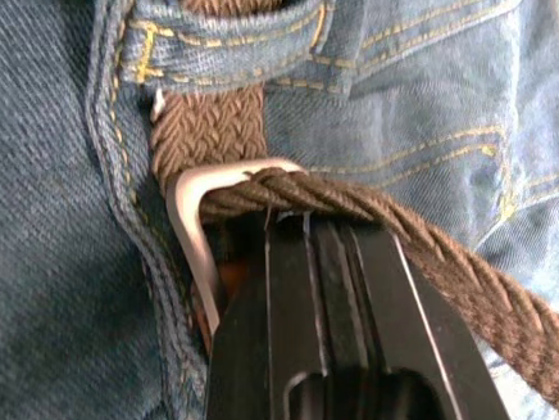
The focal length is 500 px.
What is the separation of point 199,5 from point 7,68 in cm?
3.2

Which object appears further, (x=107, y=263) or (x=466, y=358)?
(x=107, y=263)

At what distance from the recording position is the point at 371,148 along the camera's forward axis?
0.418 ft

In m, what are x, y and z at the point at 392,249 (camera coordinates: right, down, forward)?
(0.017, 0.006, 0.076)

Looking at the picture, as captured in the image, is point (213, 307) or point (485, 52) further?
point (485, 52)

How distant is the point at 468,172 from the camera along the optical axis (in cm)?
14.2

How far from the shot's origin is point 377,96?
0.416 feet

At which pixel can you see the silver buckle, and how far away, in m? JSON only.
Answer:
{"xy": [192, 212], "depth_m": 0.086}

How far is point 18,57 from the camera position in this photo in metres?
0.076

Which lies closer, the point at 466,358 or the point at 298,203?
the point at 466,358

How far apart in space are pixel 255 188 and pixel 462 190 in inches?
2.94

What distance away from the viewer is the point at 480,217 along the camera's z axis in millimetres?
147

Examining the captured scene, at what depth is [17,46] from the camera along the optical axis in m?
0.076

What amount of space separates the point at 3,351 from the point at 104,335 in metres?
0.016

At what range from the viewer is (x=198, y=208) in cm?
8.8

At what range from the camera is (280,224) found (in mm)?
87

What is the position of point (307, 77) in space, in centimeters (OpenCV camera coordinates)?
(0.6, -3.0, 11.4)
